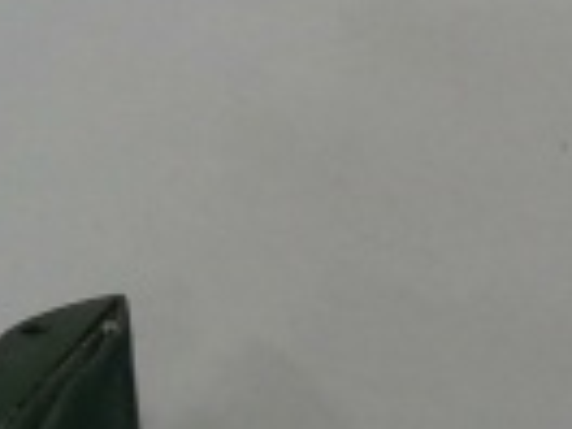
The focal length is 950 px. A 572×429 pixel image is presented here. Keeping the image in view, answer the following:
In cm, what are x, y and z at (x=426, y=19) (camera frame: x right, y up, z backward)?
(2.1, 2.8, -14.0)

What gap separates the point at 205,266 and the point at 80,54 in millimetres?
42

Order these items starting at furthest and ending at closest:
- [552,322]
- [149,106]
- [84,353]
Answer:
1. [149,106]
2. [552,322]
3. [84,353]

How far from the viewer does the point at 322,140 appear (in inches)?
5.07

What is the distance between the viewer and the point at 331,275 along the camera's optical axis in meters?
0.117

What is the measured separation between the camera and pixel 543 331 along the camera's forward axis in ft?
0.357

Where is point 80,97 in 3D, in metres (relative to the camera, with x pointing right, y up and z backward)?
(-0.028, 0.016, -0.137)

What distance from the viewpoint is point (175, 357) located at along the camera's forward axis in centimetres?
11.3

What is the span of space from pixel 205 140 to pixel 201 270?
2.0cm

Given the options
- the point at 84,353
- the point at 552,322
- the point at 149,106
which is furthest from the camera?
the point at 149,106

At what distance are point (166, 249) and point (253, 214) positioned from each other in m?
0.012

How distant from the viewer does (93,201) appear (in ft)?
0.417

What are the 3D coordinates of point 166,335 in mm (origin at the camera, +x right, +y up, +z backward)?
(-14, -15, -115)

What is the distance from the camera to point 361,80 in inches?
5.29

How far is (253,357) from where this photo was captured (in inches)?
4.39

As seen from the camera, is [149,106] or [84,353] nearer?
[84,353]

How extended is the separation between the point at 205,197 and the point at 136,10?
0.036 m

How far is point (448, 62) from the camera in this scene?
0.134 metres

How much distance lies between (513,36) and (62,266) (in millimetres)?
70

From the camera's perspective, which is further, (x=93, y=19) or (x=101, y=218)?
(x=93, y=19)

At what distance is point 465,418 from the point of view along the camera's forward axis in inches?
4.10

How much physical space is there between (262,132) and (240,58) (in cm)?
1.4
